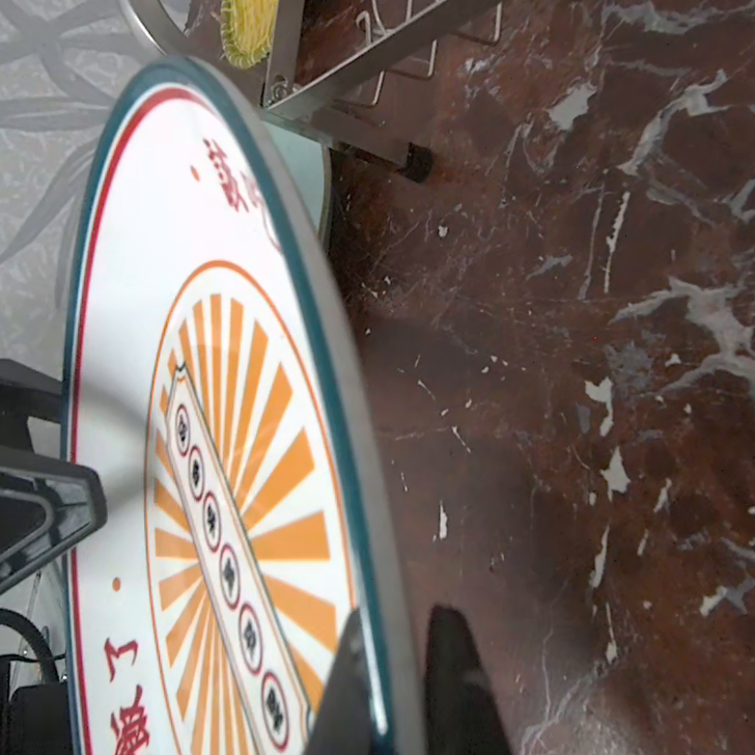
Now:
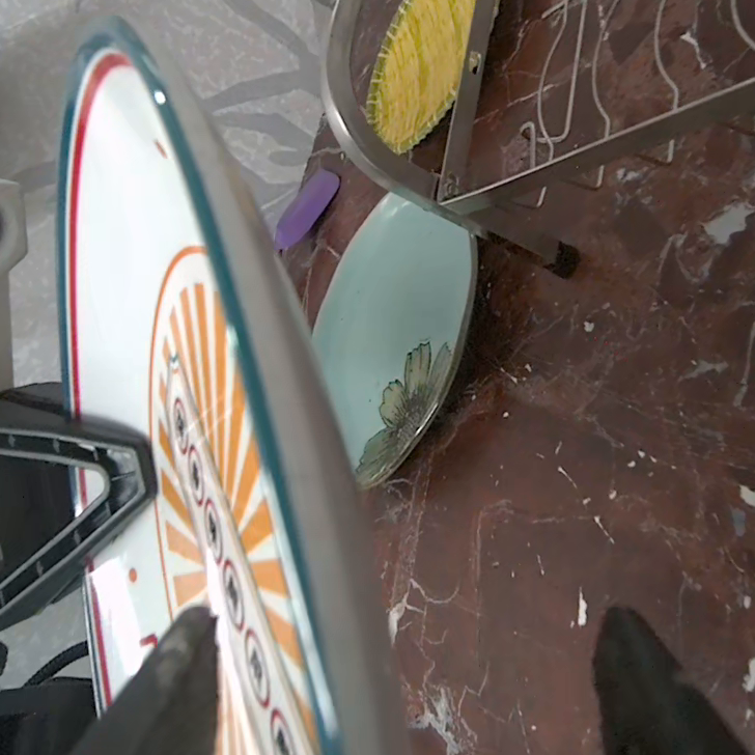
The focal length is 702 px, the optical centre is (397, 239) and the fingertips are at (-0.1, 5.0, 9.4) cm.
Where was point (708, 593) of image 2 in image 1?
[557, 493]
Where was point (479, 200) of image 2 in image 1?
[307, 100]
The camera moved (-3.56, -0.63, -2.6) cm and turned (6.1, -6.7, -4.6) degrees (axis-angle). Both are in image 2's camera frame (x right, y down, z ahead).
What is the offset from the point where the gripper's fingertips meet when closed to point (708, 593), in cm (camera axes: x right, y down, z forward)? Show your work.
Same point in image 1: (557, 493)
Lens distortion: small
Corrected for the turn = (557, 493) rotated by (-6.1, 6.7, 4.6) degrees = (630, 608)
Disparity in x = 630 − 708 = -78 px
Pixels from centre = 630 − 397 = 233 px
Depth = (focal length × move right − pixels from centre × move ahead) / disparity = (702 × (-3.56) − 233 × (-2.6)) / (-78) = (-2499.12 − (-605.8)) / (-78) = -1893.32 / (-78) = 24.3 cm
Right of the camera ≈ 10.8 cm
Down from the camera ≈ 11.5 cm
Offset = (right, down, depth) − fingertips = (10.8, 11.5, 24.3) − (-0.1, 5.0, 9.4) = (10.9, 6.5, 14.9) cm
If I closed now, would that point be between the fingertips? no
